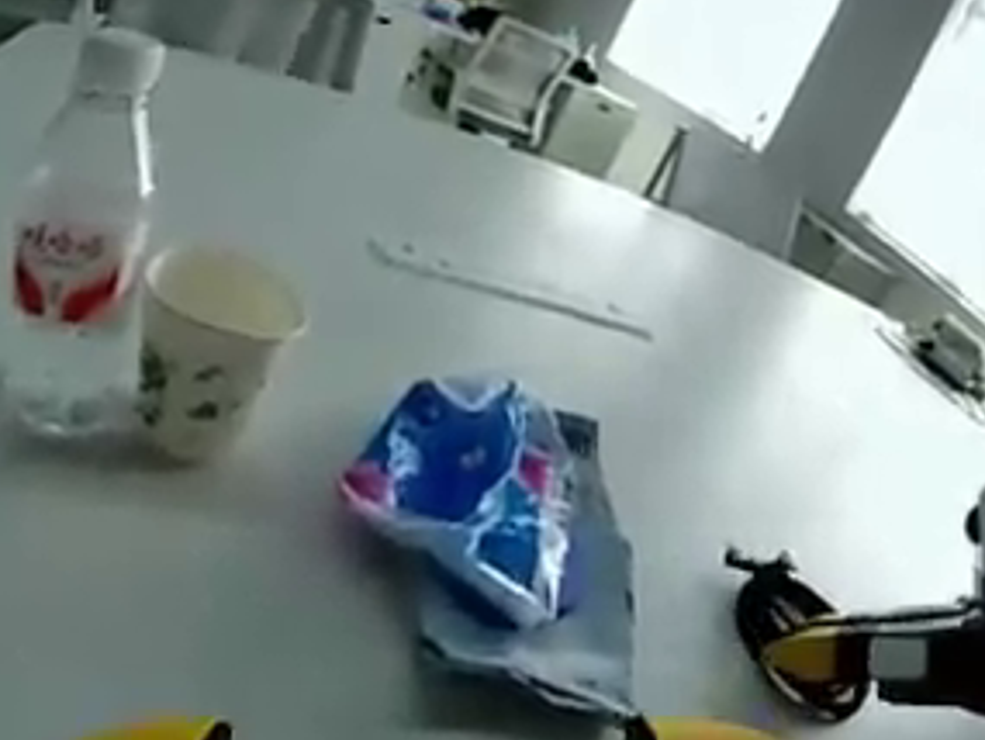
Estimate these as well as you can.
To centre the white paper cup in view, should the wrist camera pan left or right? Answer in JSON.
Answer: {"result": "left"}
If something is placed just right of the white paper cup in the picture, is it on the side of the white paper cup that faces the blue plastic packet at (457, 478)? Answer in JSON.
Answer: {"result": "yes"}
